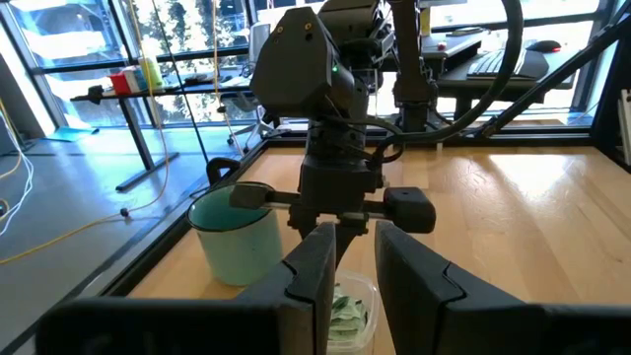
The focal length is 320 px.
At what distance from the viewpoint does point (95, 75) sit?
3698 millimetres

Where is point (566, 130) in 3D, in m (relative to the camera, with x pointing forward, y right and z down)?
(0.668, 0.524, -0.106)

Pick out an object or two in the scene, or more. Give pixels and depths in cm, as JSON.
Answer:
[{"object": "tub", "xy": [344, 308], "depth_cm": 29.6}]

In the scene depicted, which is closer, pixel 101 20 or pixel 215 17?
pixel 215 17

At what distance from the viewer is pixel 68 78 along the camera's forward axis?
3.783 meters

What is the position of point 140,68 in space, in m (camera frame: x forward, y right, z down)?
(2.165, -1.218, -0.769)

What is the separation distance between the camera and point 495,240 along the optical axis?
423 mm

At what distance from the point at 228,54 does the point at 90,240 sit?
6.960ft

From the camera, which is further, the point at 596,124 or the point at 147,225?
the point at 147,225

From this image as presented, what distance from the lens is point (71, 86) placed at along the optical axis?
12.552 feet

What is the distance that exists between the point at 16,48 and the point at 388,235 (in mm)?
5166

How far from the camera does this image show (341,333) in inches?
11.69

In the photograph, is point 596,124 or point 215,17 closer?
point 596,124

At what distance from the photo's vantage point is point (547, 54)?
3.576 feet

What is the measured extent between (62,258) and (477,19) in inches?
137.45

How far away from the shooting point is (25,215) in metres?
2.470

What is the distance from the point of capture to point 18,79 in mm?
3673

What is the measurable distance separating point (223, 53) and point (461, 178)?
3208 millimetres
